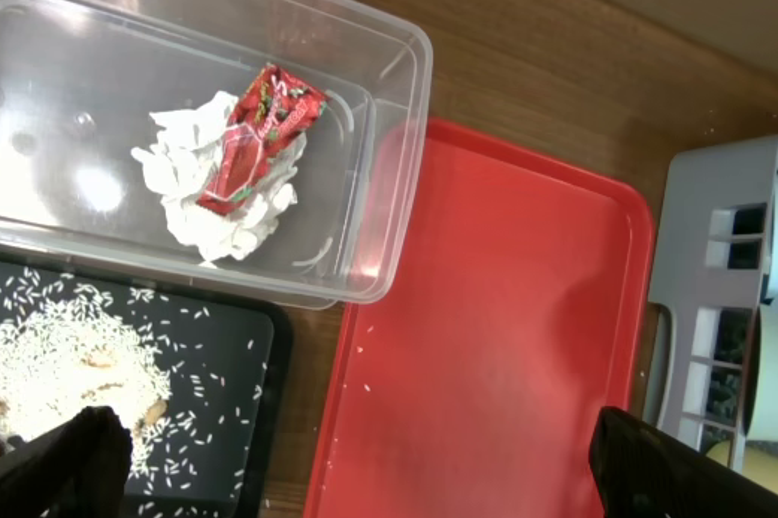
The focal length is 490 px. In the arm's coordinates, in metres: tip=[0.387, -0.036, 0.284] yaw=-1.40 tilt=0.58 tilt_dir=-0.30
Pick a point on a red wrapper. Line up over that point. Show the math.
Red wrapper: at (281, 105)
Where the gripper would land: (249, 324)
Offset right in the image ≈ 0.018 m
Offset up in the image ≈ 0.167 m
Image right, in the arm's axes = (cos(yaw), sin(yaw)) = (cos(-1.40), sin(-1.40)) = (0.170, -0.985)
Image up, in the arm's axes = (-sin(yaw), cos(yaw)) = (0.985, 0.170)
Move = offset right · image right + offset up · image up = 0.018 · (0.170, -0.985) + 0.167 · (0.985, 0.170) = (0.168, 0.011) m
Target = tip + move = (0.387, -0.036) + (0.168, 0.011) = (0.555, -0.025) m
Distance to move = √(0.168² + 0.011²) = 0.168 m
Lined up before the move (within 0.02 m)? 0.168 ≥ 0.02, so no
